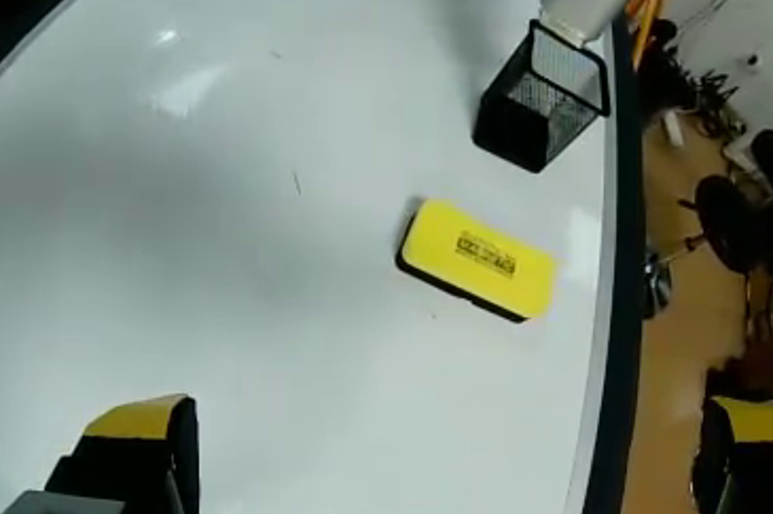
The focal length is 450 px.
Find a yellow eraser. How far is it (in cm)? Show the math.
Position in the image: (460, 254)
Endpoints: (408, 227), (548, 297)
Apparent span = sqrt((548 - 408)**2 + (297 - 227)**2) = 157 px
Physical span ~ 11.3 cm
Depth = focal length * physical span / apparent span = 450 * 11.3 / 157 = 32.4 cm
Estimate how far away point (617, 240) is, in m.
0.408
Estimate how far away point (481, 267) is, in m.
0.306
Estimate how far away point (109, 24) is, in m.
0.285
